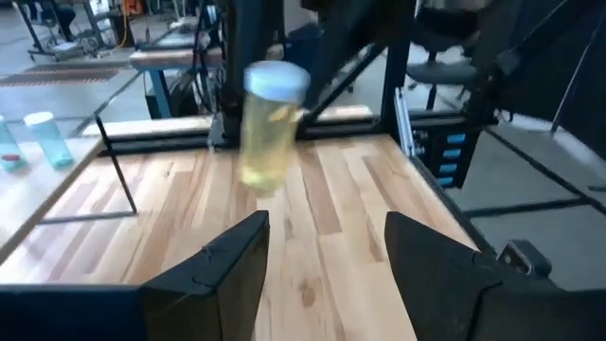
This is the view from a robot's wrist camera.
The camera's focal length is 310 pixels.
Give the horizontal offset in the image from the fingertips to the white cap at (41,117).
Left by 31 centimeters
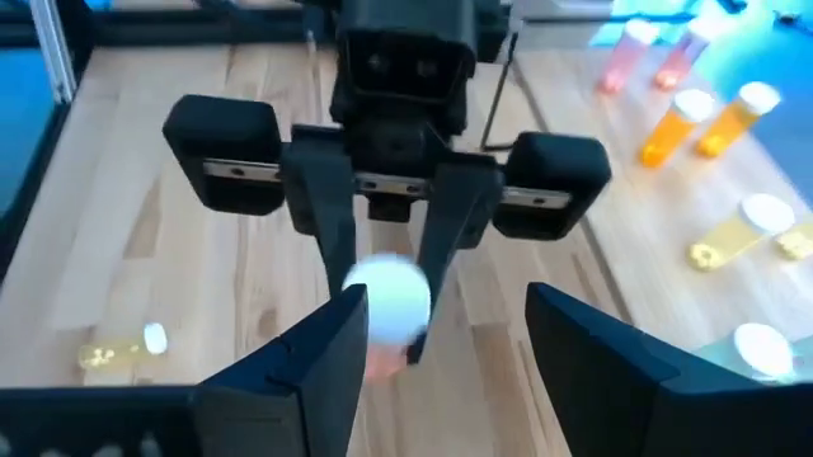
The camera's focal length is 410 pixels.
Give the horizontal offset in the image from the fingertips to the white cap at (766,211).
Right by 21 centimeters
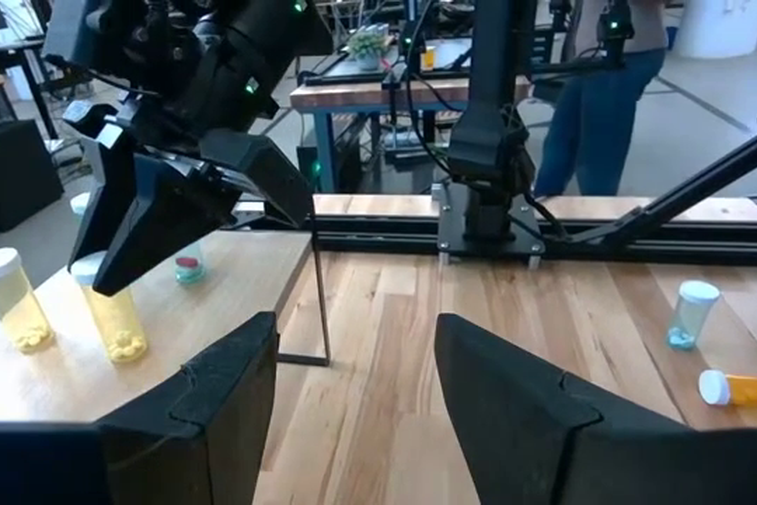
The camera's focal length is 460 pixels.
Give the horizontal offset in the image from the fingertips to the yellow bottle at (728,390).
Right by 30 centimeters
